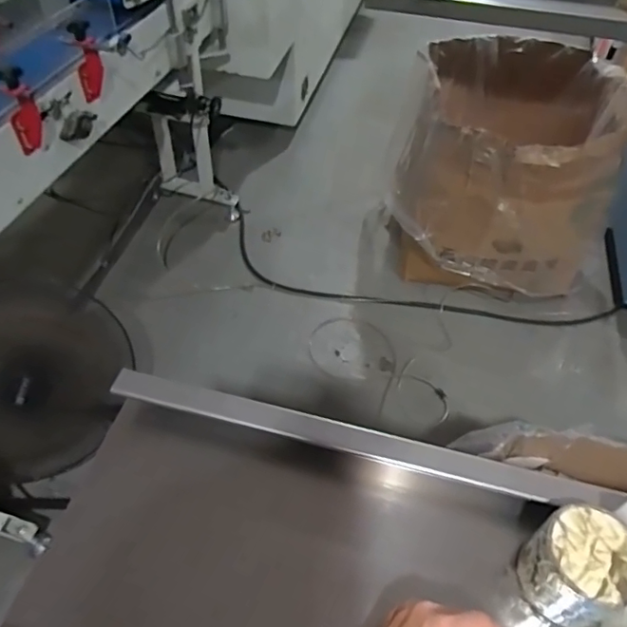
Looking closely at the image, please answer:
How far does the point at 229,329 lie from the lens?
1797 millimetres

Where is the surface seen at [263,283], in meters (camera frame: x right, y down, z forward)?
(-0.187, -0.114, 2.021)

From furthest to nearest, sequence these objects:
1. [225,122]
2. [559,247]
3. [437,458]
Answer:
[225,122] → [559,247] → [437,458]

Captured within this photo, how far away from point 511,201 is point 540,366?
0.613 metres

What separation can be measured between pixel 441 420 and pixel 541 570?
1.127 meters

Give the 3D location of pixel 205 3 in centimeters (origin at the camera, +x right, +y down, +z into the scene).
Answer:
(-33.5, -96.4, 162.3)

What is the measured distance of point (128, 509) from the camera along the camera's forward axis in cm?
63.6

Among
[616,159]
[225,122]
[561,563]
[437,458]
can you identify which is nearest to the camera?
[561,563]

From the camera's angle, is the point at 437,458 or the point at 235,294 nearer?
the point at 437,458

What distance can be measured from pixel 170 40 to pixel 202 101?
29.9cm

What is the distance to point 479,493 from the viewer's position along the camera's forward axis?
82.9cm

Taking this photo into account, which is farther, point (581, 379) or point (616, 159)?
point (581, 379)

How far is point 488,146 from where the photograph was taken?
1424 millimetres

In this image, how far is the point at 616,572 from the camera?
0.477m

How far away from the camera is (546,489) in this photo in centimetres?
56.6

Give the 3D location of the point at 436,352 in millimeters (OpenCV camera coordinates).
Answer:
(407, 128, 1774)

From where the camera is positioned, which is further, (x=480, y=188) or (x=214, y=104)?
(x=214, y=104)

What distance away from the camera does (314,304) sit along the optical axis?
6.198 ft

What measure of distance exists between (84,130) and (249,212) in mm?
1006

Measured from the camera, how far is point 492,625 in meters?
0.457

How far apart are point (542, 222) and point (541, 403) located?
0.591 metres

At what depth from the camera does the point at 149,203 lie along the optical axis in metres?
2.245

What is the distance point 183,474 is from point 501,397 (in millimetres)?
1311
